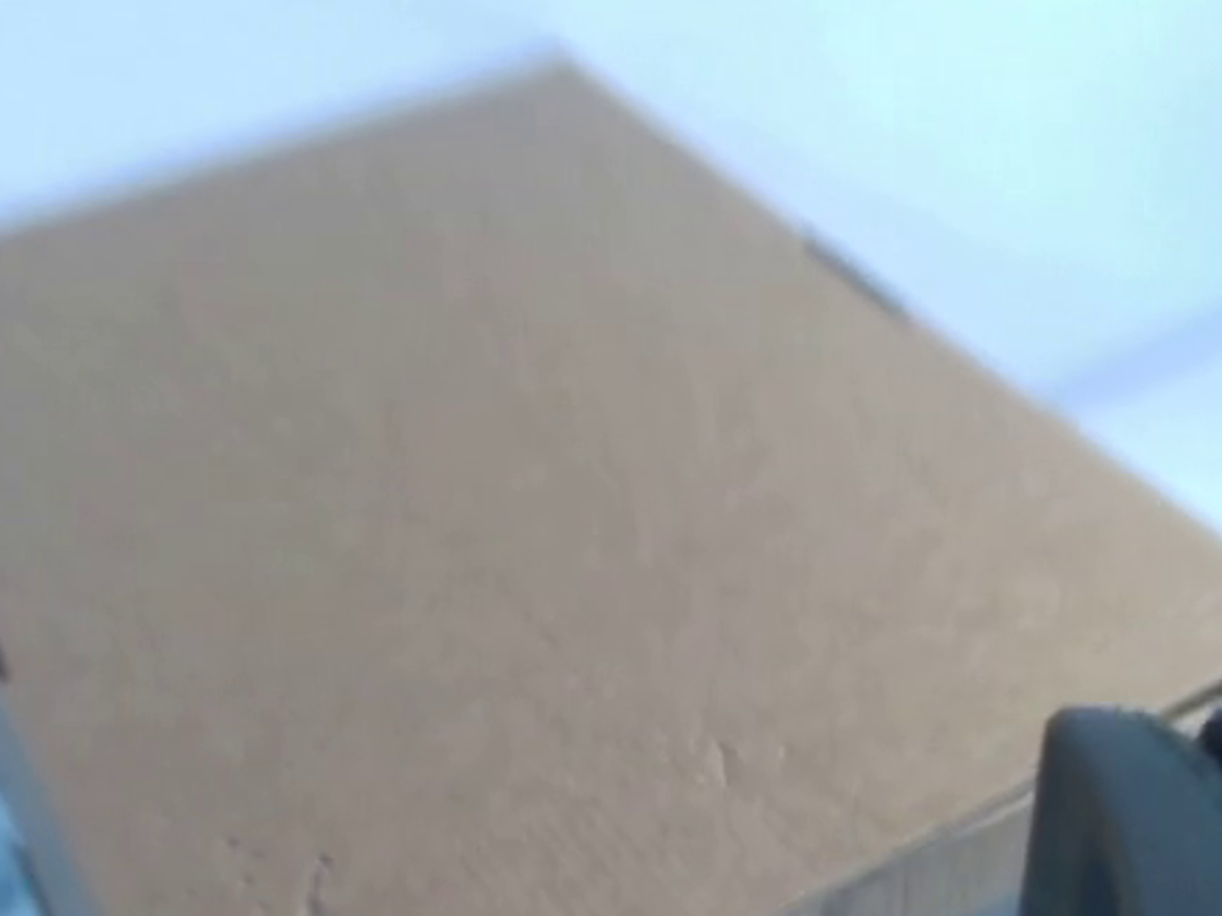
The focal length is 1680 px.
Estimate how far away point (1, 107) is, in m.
0.549
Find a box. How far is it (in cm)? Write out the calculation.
Location: (546, 622)
Edges: (7, 781), (1017, 400)
Apparent span = √((1017 - 7)² + (781 - 400)²) = 1079 px
Actual span ≈ 29.2 cm
Distance = focal length · actual span / apparent span = 1680 · 29.2 / 1079 = 45.5 cm
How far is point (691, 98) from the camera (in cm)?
69.4
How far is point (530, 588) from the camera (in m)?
0.429
